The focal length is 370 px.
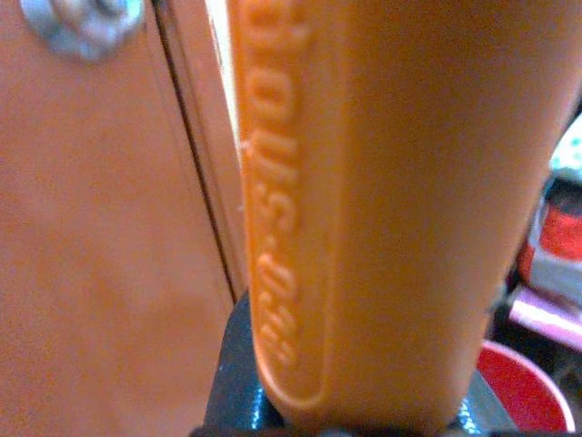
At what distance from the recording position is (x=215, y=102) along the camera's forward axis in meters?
0.359

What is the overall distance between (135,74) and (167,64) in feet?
0.098

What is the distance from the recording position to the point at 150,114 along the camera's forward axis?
32.0cm

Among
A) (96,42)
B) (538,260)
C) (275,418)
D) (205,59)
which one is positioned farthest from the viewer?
(538,260)

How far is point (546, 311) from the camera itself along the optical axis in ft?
2.279

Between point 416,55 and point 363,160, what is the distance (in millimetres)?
12

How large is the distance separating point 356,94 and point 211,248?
386mm

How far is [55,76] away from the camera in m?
0.261

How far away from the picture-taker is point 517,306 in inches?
28.27

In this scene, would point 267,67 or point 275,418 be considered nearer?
point 267,67

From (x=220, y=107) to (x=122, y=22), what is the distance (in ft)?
0.362

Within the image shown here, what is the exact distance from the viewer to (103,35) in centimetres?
27.4

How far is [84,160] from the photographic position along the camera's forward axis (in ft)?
0.968

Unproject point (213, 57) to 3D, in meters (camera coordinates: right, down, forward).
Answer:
(-0.076, -0.149, 0.342)

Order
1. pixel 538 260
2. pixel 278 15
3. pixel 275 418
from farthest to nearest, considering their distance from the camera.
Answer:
pixel 538 260
pixel 275 418
pixel 278 15

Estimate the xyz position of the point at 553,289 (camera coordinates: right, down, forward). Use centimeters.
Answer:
(47.8, 13.1, 68.0)

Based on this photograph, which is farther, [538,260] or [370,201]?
[538,260]

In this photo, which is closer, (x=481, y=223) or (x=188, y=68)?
(x=481, y=223)

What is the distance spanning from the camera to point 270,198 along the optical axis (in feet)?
0.176

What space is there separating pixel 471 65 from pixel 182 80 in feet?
1.090

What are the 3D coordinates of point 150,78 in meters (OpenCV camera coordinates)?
(-0.122, -0.117, 0.311)

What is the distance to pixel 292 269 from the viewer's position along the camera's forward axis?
5.5 centimetres
